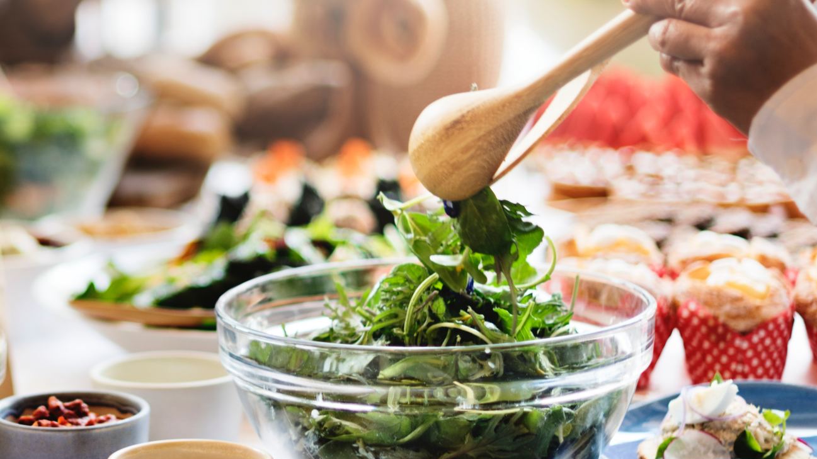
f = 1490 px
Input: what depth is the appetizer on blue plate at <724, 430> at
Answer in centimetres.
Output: 91.5 centimetres.
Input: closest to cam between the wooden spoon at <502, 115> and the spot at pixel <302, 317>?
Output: The wooden spoon at <502, 115>.
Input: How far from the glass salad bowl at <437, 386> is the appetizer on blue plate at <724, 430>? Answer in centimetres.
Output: 20.3 centimetres.
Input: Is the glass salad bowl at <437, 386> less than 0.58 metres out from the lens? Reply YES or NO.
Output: NO.
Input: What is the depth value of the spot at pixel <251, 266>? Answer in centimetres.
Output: 128.7 centimetres.
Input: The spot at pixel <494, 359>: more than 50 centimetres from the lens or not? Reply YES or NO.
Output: YES.
